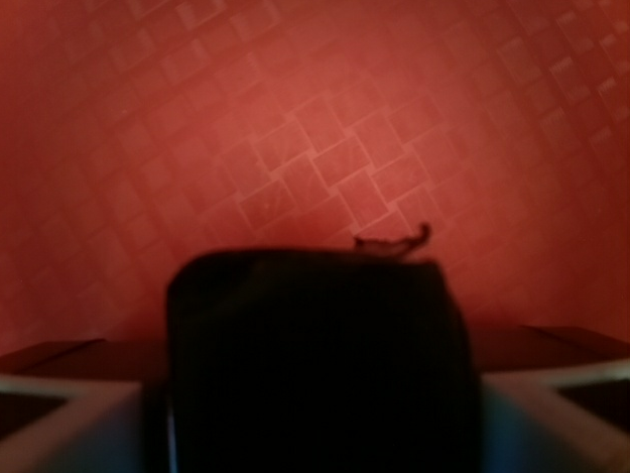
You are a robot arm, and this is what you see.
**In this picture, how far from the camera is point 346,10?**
Estimated at 7.5 centimetres.

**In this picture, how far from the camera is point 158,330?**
Estimated at 7.6 centimetres.

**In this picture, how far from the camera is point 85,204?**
Estimated at 7.4 centimetres.

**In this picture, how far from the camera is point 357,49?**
Estimated at 7.5 centimetres.

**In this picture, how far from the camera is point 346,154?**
Estimated at 7.6 centimetres.

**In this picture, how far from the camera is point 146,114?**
Estimated at 7.4 centimetres.

